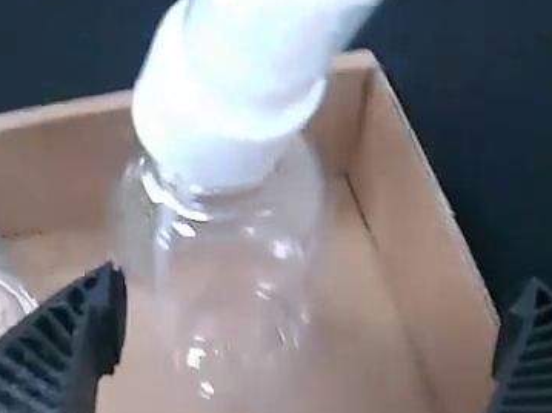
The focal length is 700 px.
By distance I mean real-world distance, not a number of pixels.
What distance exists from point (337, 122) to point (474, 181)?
0.172ft

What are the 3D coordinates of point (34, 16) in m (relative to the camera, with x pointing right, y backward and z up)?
(-0.093, -0.262, 0.074)

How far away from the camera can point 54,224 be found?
8.23 inches

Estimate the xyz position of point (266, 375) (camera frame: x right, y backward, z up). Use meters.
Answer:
(-0.003, -0.196, -0.047)

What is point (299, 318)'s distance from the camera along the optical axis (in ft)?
0.667

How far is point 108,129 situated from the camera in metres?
0.181

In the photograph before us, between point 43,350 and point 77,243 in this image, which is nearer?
point 43,350

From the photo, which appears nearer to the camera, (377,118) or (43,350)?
(43,350)

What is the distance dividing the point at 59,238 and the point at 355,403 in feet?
0.329

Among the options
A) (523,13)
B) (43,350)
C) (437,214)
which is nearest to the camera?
(43,350)

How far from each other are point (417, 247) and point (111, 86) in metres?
0.126

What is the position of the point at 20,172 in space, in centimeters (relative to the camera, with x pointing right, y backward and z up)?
(-7.0, -18.6, 0.9)

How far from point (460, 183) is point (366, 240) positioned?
0.037 meters

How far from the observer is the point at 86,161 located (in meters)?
0.189

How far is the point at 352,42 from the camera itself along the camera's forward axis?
254 mm

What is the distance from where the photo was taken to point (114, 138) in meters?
0.184

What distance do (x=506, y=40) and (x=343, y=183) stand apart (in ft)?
0.273

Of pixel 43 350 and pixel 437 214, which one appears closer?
pixel 43 350

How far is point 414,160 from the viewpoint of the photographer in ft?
0.568

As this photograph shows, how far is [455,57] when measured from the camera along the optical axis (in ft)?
0.820

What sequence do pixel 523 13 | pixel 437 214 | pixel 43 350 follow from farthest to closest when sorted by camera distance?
1. pixel 523 13
2. pixel 437 214
3. pixel 43 350

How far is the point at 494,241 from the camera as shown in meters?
0.216
